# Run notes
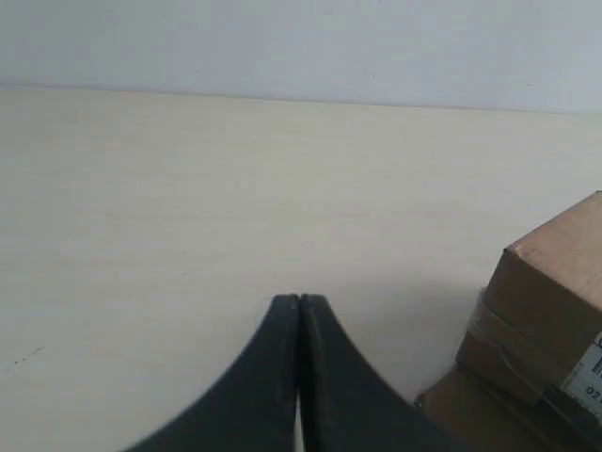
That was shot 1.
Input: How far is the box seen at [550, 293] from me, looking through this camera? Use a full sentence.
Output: Measured from the camera, the box seen at [550, 293] is 252 mm away.
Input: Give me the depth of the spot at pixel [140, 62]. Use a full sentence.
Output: From the lens, the spot at pixel [140, 62] is about 632 mm away.
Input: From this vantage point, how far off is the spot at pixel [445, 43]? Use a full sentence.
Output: Measured from the camera, the spot at pixel [445, 43] is 677 mm away.
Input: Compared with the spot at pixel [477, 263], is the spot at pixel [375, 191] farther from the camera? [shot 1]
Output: yep
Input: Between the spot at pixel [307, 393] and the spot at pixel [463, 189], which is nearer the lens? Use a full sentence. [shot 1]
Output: Weighing the spot at pixel [463, 189] against the spot at pixel [307, 393] for camera distance, the nearer is the spot at pixel [307, 393].
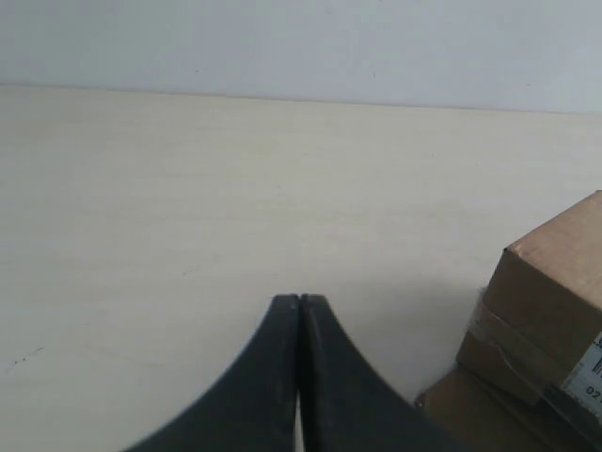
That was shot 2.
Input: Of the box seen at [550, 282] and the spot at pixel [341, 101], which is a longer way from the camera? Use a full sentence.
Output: In this photo, of the box seen at [550, 282] and the spot at pixel [341, 101], the more distant one is the spot at pixel [341, 101].
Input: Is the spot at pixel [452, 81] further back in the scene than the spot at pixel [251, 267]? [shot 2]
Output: yep
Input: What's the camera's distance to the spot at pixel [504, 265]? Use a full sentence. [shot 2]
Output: The spot at pixel [504, 265] appears at a camera distance of 269 mm.
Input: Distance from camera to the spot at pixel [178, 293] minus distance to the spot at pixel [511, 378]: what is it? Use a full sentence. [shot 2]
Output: The spot at pixel [178, 293] sits deeper in the scene than the spot at pixel [511, 378], by 69 mm.
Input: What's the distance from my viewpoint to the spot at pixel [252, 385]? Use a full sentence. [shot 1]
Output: From where the picture was taken, the spot at pixel [252, 385] is about 75 mm away.
